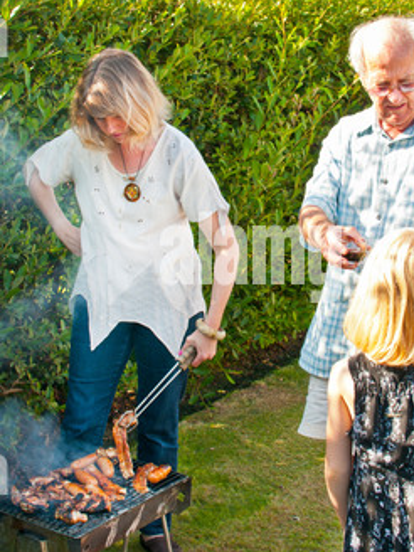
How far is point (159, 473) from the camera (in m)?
2.97
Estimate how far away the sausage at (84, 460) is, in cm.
293.0
